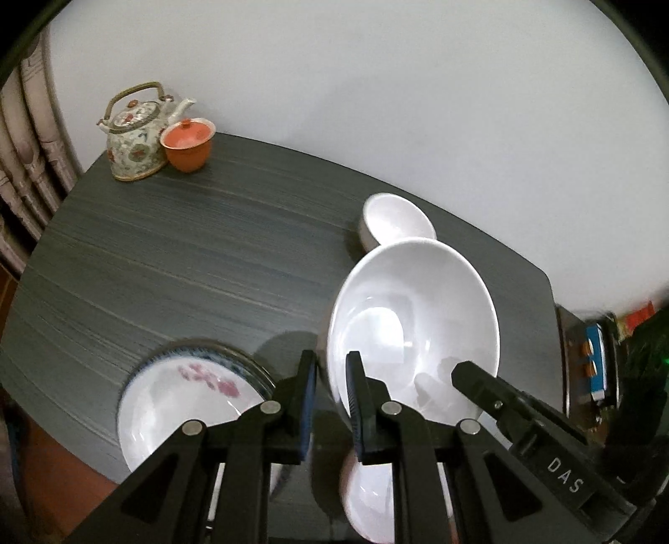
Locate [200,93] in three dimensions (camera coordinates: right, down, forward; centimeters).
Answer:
(-22.3, -33.1, 30.9)

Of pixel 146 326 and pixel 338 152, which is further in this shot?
pixel 338 152

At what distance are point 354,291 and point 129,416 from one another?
0.236m

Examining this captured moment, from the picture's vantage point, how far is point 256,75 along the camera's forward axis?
286mm

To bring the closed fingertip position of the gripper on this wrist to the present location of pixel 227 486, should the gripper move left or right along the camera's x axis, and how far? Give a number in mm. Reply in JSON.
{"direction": "left", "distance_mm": 23}

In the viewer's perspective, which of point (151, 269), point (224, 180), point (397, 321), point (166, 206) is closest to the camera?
point (397, 321)

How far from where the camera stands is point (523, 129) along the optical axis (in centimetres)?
26.4

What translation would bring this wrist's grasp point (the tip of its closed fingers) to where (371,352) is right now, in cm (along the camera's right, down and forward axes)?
(2.6, 0.7, 2.6)

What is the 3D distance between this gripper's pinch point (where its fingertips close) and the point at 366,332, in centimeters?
3.6

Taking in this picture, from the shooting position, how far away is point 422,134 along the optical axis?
0.338 metres

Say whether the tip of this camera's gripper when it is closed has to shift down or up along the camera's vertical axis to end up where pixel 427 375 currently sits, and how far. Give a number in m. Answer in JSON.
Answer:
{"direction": "down", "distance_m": 0.024}

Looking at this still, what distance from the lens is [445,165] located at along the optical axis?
374 mm

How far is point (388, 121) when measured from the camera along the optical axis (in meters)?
0.333

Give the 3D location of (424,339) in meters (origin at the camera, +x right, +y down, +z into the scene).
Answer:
(0.062, 0.035, 0.159)

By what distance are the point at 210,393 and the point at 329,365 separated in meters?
0.177

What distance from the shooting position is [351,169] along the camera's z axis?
0.426 m

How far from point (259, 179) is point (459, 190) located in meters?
0.351

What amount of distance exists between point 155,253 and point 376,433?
0.313 m

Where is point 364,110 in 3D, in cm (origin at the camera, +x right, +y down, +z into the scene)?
(5.3, -26.6, 32.3)

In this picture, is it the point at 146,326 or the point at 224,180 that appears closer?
the point at 146,326

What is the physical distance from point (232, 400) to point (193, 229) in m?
0.214

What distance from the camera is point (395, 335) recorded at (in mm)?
162

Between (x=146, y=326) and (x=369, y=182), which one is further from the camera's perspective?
(x=369, y=182)

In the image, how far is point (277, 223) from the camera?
1.092ft

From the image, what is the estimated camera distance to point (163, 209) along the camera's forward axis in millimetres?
290

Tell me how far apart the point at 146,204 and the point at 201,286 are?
164 mm

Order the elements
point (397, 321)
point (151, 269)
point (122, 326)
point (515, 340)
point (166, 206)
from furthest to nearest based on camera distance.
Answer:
point (515, 340) > point (166, 206) > point (151, 269) > point (122, 326) > point (397, 321)
